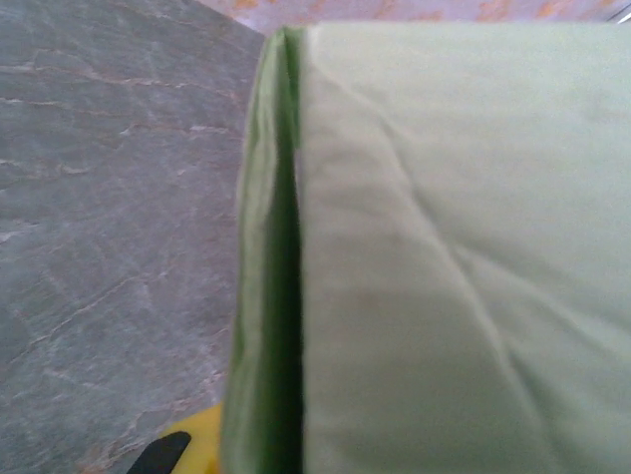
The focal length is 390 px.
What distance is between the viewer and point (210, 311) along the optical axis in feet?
0.70

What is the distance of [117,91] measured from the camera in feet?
0.79

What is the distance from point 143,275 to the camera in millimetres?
197

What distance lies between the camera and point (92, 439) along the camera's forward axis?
0.15 m

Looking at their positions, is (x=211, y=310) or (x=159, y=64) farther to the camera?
(x=159, y=64)

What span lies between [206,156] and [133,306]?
0.394ft

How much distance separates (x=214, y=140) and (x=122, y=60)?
3.00 inches

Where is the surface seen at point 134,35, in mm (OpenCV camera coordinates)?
(-127, -141, 271)

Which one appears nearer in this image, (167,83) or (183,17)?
(167,83)

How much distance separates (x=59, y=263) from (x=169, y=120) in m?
0.12

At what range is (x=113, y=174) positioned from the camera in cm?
21.2

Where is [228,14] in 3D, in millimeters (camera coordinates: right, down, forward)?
(-82, -211, 369)

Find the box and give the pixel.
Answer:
[446,247]

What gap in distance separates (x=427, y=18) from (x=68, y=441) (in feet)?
1.66

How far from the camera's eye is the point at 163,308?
0.647ft

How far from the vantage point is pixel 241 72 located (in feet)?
1.12

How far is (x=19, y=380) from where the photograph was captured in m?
0.14

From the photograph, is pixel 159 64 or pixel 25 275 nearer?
pixel 25 275
